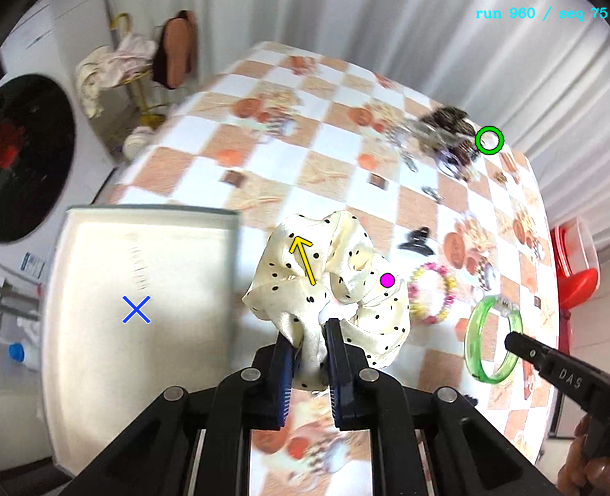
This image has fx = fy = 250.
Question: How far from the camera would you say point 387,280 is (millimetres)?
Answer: Close to 132 mm.

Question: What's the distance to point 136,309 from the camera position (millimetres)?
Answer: 196 mm, roughly.

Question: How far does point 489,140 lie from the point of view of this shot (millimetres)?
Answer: 439 mm or so.

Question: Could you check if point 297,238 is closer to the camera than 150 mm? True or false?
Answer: true

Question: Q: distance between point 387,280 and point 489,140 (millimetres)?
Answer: It's about 566 mm.

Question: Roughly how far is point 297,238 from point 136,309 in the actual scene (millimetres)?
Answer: Roughly 186 mm.

